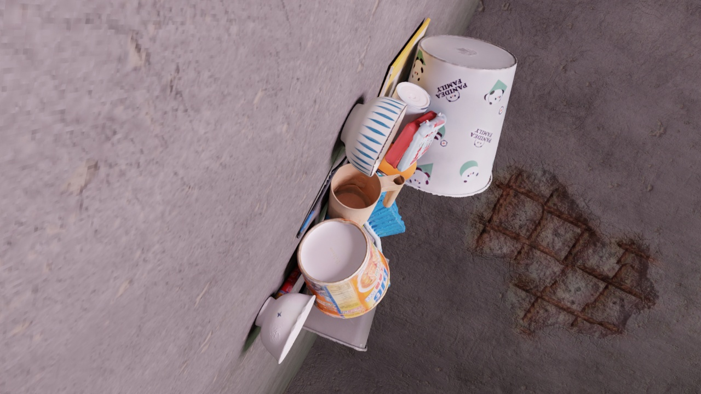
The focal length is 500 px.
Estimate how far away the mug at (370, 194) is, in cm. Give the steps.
Edge pixels: (329, 186), (394, 201)
Real size ~ 11.4 cm
Size in pixels = sqrt((394 - 329)**2 + (201 - 186)**2) = 67 px
Distance from the camera = focal length * real size / size in pixels = 500 * 11.4 / 67 = 85.1 cm
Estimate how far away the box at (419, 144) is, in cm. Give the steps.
Edge pixels: (439, 112), (398, 170)
Real size ~ 11.6 cm
Size in pixels = sqrt((439 - 398)**2 + (170 - 112)**2) = 71 px
Distance from the camera = focal length * real size / size in pixels = 500 * 11.6 / 71 = 81.7 cm
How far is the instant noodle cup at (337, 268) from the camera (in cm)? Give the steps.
Edge pixels: (342, 218), (342, 318)
Real size ~ 16.7 cm
Size in pixels = 318 - 218 = 100 px
Distance from the camera = focal length * real size / size in pixels = 500 * 16.7 / 100 = 83.5 cm
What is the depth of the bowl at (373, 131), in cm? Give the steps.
Edge pixels: (393, 98), (357, 169)
Real size ~ 11.4 cm
Size in pixels = sqrt((393 - 357)**2 + (169 - 98)**2) = 80 px
Distance from the camera = focal length * real size / size in pixels = 500 * 11.4 / 80 = 71.2 cm
